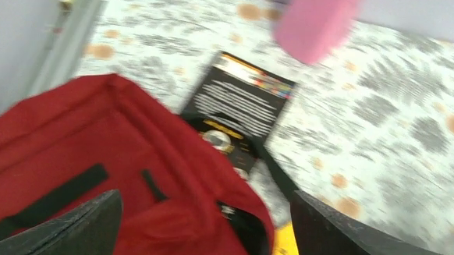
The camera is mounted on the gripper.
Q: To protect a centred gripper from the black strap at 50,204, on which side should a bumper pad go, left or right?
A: left
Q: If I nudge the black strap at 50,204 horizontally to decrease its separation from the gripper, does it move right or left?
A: right
